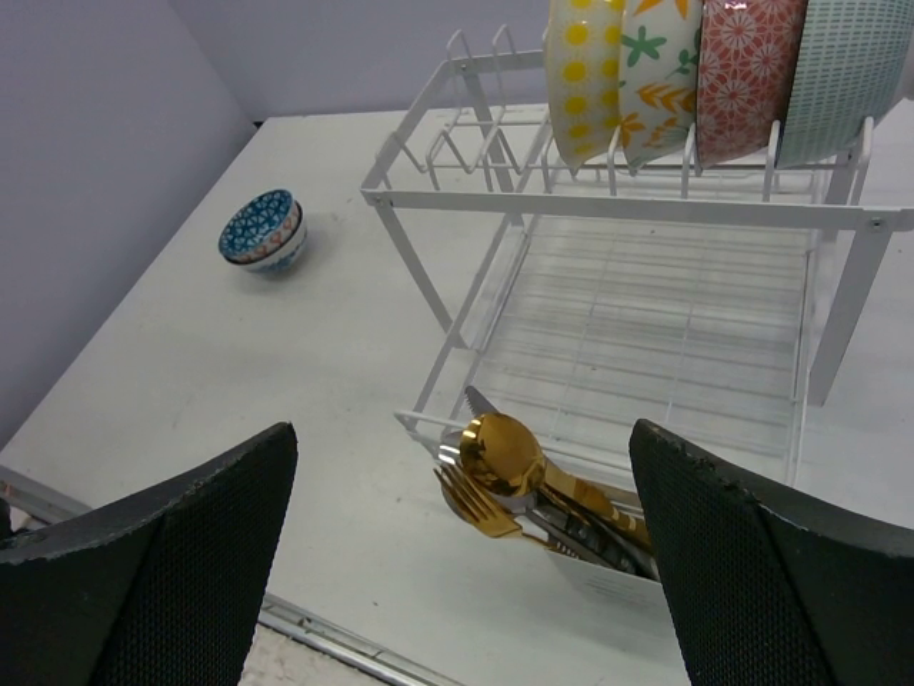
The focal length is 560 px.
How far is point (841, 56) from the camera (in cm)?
22.2
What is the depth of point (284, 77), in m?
0.963
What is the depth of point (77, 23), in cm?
78.8
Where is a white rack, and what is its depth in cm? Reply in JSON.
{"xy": [649, 293], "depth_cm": 55.3}
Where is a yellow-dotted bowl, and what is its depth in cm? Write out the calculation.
Position in the image: (586, 27)
Endpoints: (547, 82), (617, 85)
Size in pixels = √((617 − 547)² + (85 − 82)²) = 70 px
Actual size ≈ 3.2 cm
Distance from the camera = focal length × actual size ÷ size in pixels = 560 × 3.2 ÷ 70 = 25.6 cm
